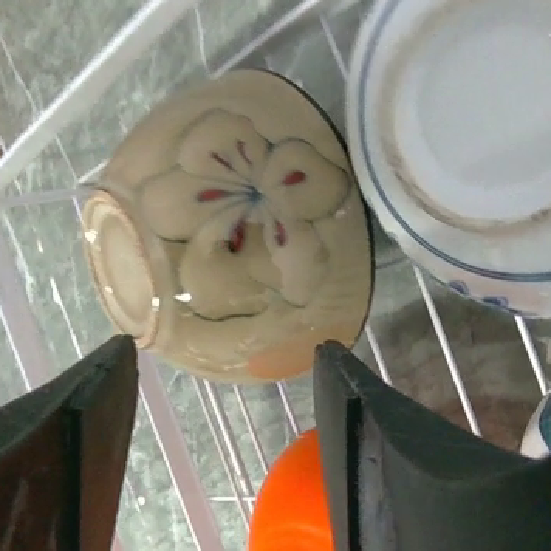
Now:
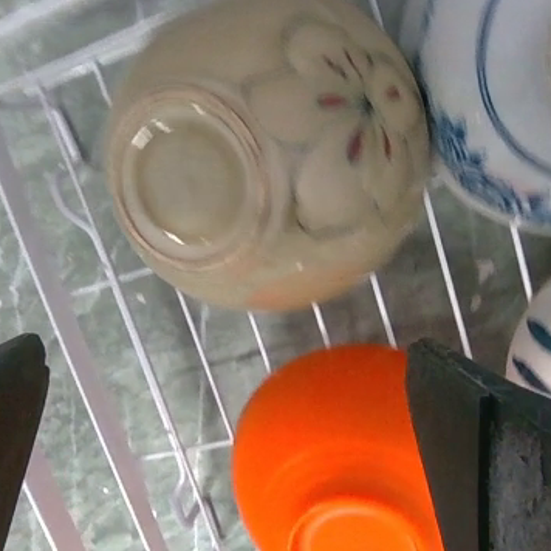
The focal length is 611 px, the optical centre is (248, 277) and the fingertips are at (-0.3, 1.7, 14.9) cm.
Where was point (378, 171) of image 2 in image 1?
[267, 256]
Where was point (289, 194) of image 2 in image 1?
[174, 283]
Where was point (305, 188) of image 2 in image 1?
[188, 277]
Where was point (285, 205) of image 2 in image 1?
[172, 292]
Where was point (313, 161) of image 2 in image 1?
[191, 253]
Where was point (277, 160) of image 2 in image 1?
[161, 253]
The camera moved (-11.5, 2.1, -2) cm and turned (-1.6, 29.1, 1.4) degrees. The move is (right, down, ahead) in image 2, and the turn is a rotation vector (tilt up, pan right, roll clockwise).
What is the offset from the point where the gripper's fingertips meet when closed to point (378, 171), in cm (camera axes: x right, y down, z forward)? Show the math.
Same point in image 1: (267, 256)
Lens distortion: small
Without the rotation = (267, 256) rotated by (1.6, -29.1, -1.4) degrees = (-69, 238)
Disparity in x = -69 - 378 = -447 px
Pixels from centre = -69 - 248 = -317 px
Depth = (focal length × move right - pixels from centre × move ahead) / disparity = (611 × (-11.5) - (-317) × (-2)) / (-447) = (-7026.5 - 634) / (-447) = -7660.5 / (-447) = 17.1 cm
Right of the camera = (x - centre x) × depth / focal length = (378 - 248) × 17.1 / 611 = 3.6 cm
Down from the camera = (y - centre y) × depth / focal length = (171 - 277) × 17.1 / 611 = -3.0 cm
Offset = (right, down, depth) - fingertips = (3.6, -3.0, 17.1) - (-0.3, 1.7, 14.9) = (3.9, -4.7, 2.2) cm
Is that point where the fingertips would close? no
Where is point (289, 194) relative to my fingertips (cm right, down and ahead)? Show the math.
Same point in image 1: (174, 283)
Lens distortion: small
Without the rotation = (174, 283) rotated by (1.6, -29.1, -1.4) degrees = (-196, 272)
Disparity in x = -196 - 289 = -485 px
Pixels from centre = -196 - 248 = -444 px
Depth = (focal length × move right - pixels from centre × move ahead) / disparity = (611 × (-11.5) - (-444) × (-2)) / (-485) = (-7026.5 - 888) / (-485) = -7914.5 / (-485) = 16.3 cm
Right of the camera = (x - centre x) × depth / focal length = (289 - 248) × 16.3 / 611 = 1.1 cm
Down from the camera = (y - centre y) × depth / focal length = (194 - 277) × 16.3 / 611 = -2.2 cm
Offset = (right, down, depth) - fingertips = (1.1, -2.2, 16.3) - (-0.3, 1.7, 14.9) = (1.4, -3.9, 1.4) cm
Is that point where the fingertips would close? no
